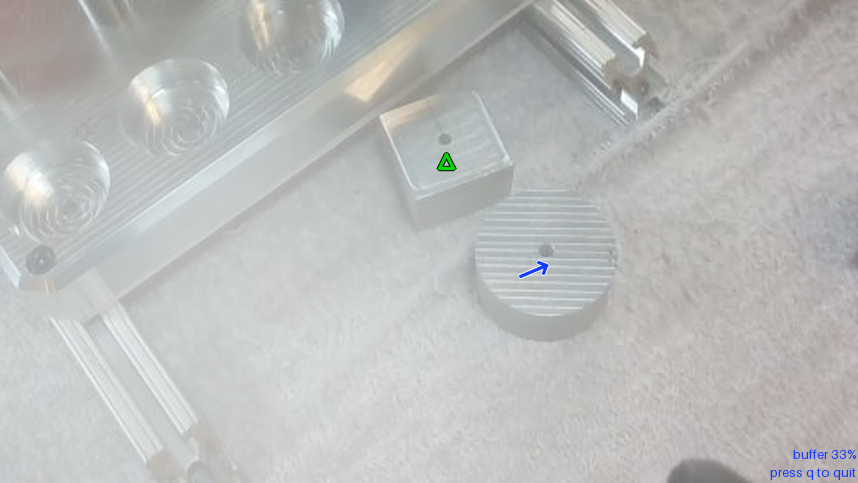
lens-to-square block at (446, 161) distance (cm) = 39
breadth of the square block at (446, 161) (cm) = 4
